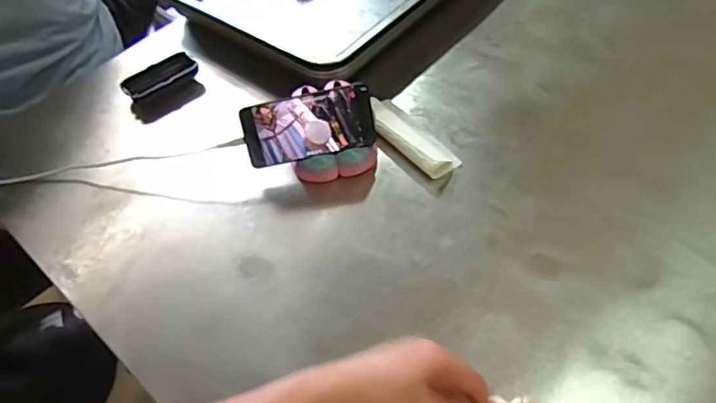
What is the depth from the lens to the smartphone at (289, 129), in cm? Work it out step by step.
Edges: (243, 139), (371, 111)
Actual size across the line of sight ≈ 16.2 cm
Size in the image = √((371 − 243)² + (139 − 111)²) = 131 px
Focal length ≈ 510 px
Depth = focal length × actual size / size in the image = 510 × 16.2 / 131 = 63.1 cm
